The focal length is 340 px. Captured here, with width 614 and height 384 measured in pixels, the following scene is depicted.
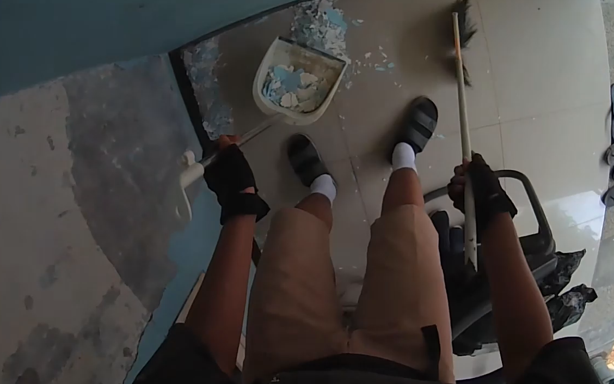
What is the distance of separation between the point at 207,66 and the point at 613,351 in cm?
344.8

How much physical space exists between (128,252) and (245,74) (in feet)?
2.436

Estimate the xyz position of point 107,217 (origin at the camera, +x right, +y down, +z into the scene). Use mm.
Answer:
(-488, 63, 711)

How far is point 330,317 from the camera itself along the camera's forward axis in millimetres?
546

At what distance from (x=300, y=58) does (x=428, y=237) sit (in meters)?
0.695

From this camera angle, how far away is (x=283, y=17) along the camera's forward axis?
1057 millimetres

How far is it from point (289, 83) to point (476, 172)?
0.694 metres

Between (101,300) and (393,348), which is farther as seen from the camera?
(101,300)

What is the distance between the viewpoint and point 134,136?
2.782 feet

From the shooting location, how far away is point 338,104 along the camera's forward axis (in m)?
1.152

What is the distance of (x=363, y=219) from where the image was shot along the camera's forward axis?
1346mm

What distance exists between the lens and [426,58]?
1.050 m

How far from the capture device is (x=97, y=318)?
592 millimetres

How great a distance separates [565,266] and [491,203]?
49.2 centimetres

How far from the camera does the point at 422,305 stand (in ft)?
1.726

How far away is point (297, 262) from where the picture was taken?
63.6cm

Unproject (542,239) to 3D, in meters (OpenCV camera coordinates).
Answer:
(0.669, 0.140, 0.779)

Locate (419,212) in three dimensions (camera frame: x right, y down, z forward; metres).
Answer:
(0.256, 0.047, 0.732)

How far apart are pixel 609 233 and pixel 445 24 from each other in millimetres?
1392
